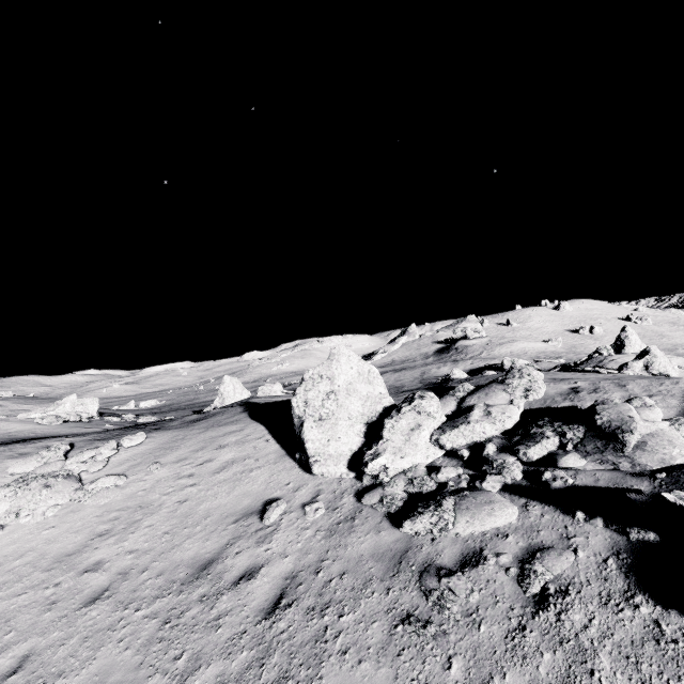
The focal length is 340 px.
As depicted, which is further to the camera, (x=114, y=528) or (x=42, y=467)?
(x=42, y=467)

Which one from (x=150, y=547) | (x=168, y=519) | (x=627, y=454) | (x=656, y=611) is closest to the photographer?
(x=656, y=611)

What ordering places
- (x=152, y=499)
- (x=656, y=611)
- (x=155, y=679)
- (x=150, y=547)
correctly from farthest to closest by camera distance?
(x=152, y=499)
(x=150, y=547)
(x=155, y=679)
(x=656, y=611)

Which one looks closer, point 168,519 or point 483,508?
point 483,508

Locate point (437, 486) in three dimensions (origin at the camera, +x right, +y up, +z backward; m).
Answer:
(2.07, -3.14, -7.41)

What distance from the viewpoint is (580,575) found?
4641 mm

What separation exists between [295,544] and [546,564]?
15.1 ft

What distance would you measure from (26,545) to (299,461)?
7513 millimetres

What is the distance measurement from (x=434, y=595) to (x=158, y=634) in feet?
15.6

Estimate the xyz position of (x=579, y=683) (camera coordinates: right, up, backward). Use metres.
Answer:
(2.52, -3.62, -3.62)

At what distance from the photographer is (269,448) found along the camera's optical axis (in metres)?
11.7

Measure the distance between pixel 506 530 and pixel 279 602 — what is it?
4.04 metres

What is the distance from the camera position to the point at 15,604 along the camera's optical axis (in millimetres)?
7254

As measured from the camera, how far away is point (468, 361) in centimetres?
6681

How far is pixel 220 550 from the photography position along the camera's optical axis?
7469 mm

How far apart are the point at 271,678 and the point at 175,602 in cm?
279

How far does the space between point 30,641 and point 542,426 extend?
35.8 feet

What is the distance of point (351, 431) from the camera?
9844 mm

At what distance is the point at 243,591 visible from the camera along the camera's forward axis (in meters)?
6.28

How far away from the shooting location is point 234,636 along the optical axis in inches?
215

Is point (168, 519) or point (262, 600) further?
point (168, 519)

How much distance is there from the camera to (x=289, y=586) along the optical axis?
20.1 ft

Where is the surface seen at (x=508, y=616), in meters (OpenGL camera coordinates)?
(2.16, -3.57, -4.45)
